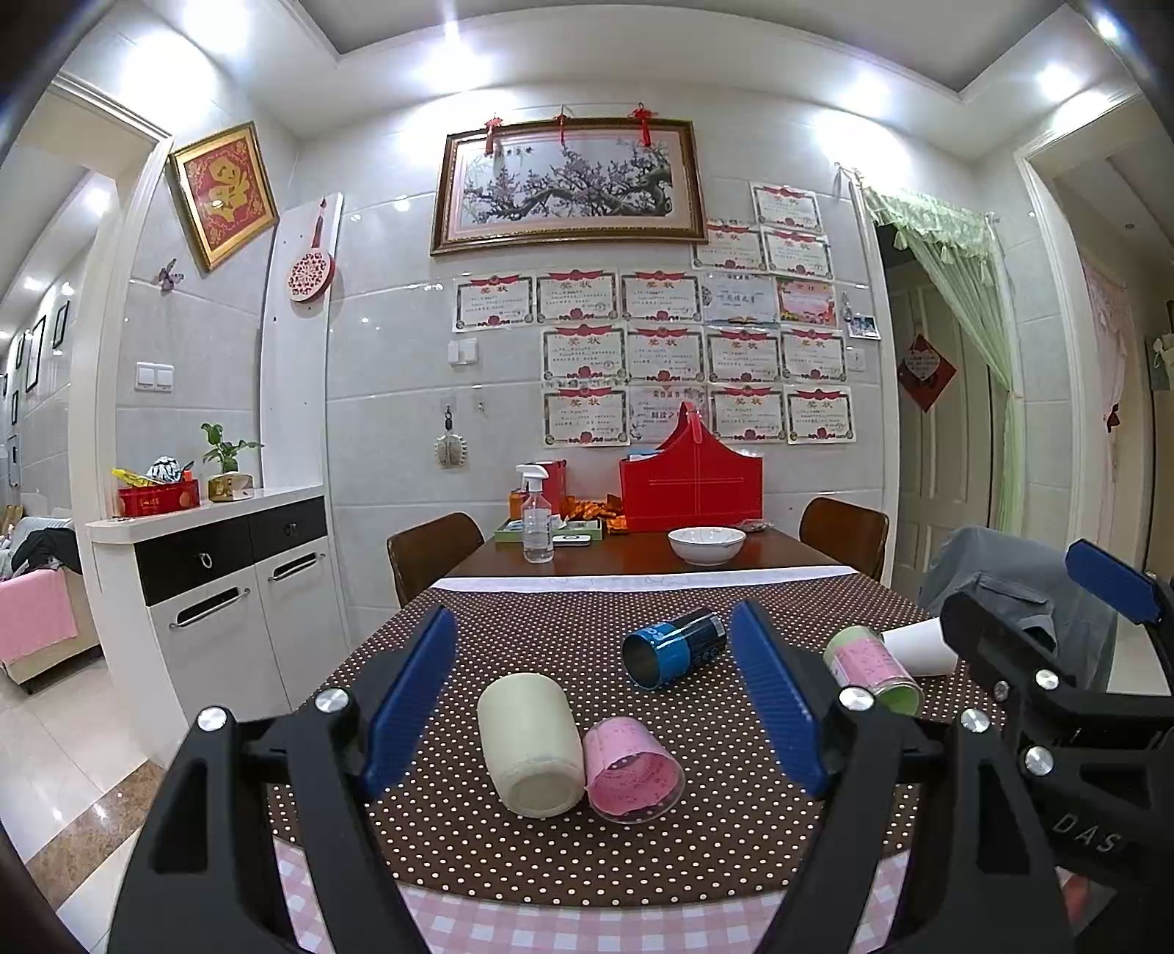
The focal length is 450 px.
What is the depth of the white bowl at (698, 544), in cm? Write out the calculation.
True span ≈ 14.8 cm
Edge pixels: (671, 546), (741, 546)
Apparent span = 741 - 671 = 70 px
Depth = focal length × true span / apparent span = 450 × 14.8 / 70 = 95.1 cm
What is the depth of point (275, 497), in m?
1.194
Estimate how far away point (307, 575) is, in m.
1.344
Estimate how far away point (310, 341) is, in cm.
143.1
